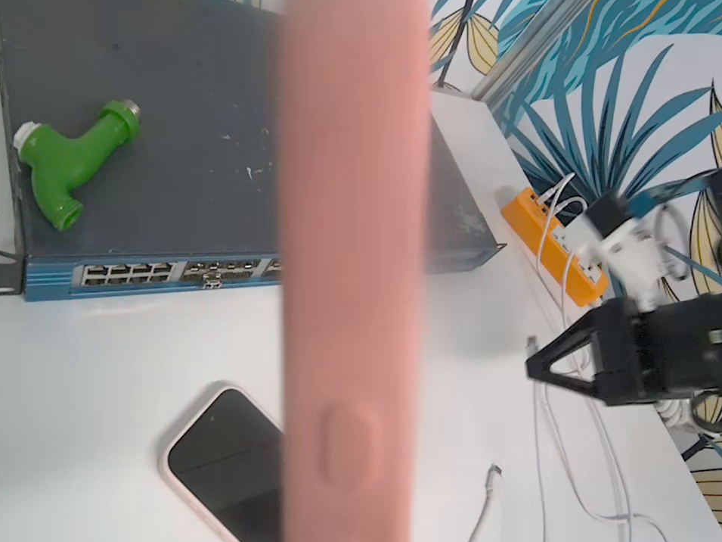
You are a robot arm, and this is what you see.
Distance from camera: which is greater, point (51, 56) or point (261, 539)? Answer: point (51, 56)
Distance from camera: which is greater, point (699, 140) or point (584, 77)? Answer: point (584, 77)
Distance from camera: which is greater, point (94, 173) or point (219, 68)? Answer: point (219, 68)
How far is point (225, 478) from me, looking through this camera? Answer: 12.4 in
